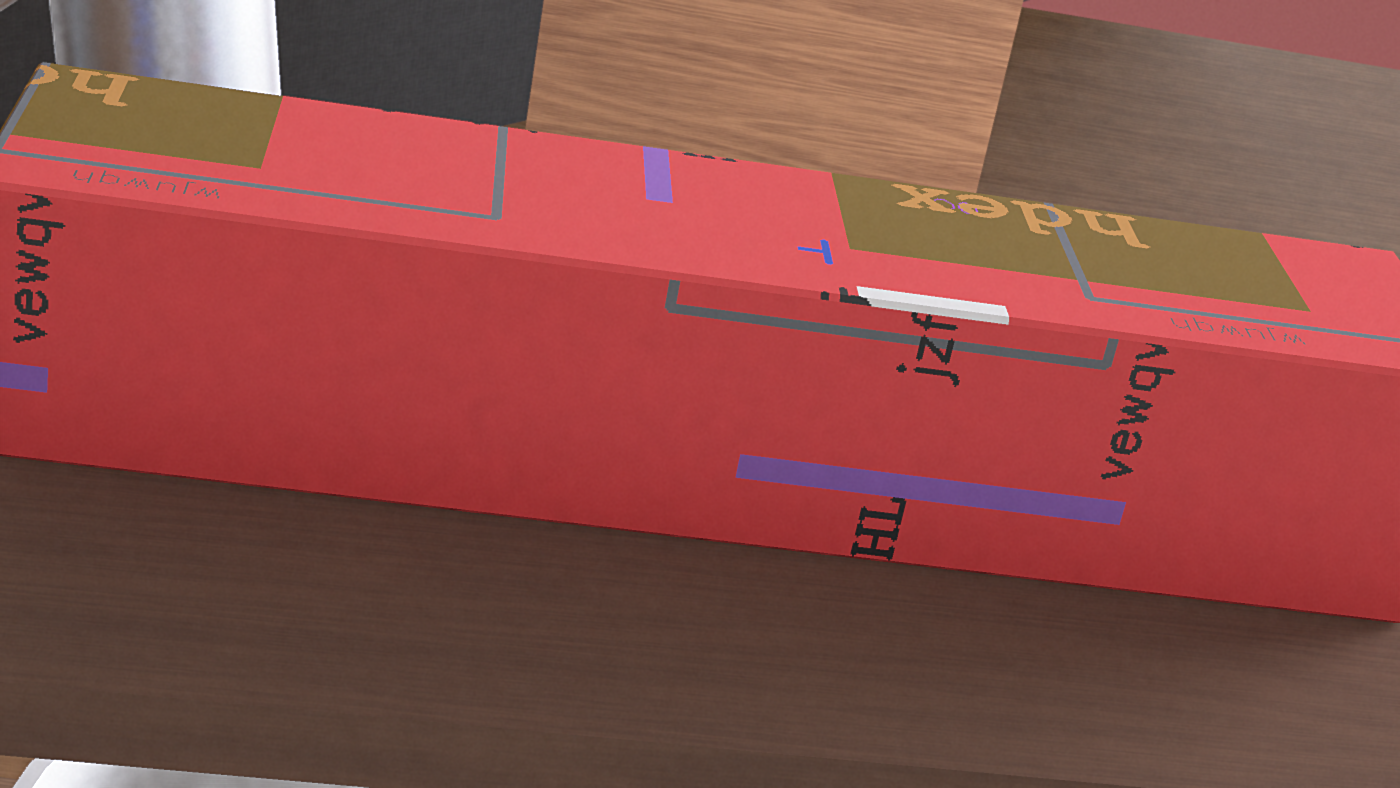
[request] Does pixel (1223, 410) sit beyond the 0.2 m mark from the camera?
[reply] yes
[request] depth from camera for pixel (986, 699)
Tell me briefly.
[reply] It's roughly 0.303 m from the lens.
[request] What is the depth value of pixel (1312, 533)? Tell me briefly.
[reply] Close to 0.329 m.
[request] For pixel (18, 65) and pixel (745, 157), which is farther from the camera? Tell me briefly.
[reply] Pixel (18, 65), it's more distant.
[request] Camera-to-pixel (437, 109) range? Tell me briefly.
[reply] 3.856 m from the camera.
